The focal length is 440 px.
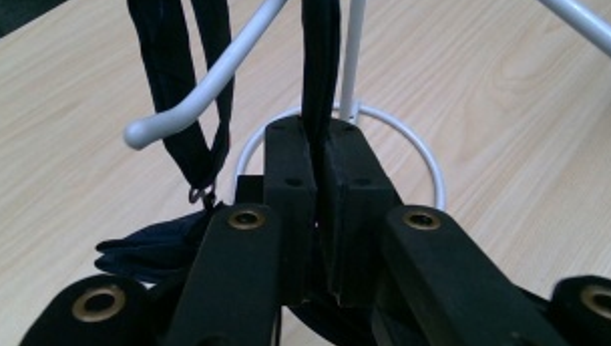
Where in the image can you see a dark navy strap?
(316,35)

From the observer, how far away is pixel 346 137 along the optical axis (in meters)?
0.105

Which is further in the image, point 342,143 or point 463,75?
point 463,75

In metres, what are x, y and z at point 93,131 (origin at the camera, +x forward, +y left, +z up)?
(0.312, 0.158, 0.031)

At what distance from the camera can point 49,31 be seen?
363mm

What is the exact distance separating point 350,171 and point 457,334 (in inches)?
1.58

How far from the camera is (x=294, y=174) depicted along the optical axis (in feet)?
0.294

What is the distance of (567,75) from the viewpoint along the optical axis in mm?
352

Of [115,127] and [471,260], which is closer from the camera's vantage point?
[471,260]

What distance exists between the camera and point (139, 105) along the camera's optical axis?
325 mm

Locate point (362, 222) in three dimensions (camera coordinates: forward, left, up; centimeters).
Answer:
(8.5, -1.1, -0.9)

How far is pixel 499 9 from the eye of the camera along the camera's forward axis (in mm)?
389

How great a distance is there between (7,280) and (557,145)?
0.376 meters

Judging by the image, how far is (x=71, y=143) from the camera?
0.306 meters

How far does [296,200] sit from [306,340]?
0.184m

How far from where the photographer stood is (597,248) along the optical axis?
281 millimetres

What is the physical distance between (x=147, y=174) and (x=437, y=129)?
20.8 cm

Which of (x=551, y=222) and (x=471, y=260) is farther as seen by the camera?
(x=551, y=222)
